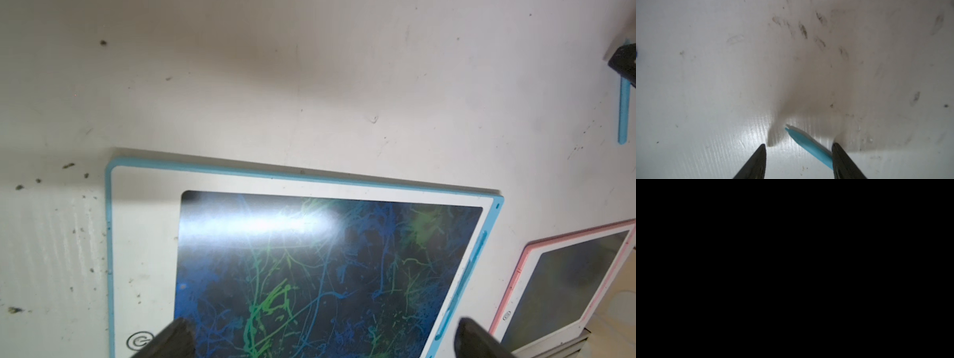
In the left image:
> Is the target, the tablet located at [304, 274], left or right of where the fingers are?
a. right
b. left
b. left
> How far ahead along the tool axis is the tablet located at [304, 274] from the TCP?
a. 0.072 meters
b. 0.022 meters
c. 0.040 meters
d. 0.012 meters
a. 0.072 meters
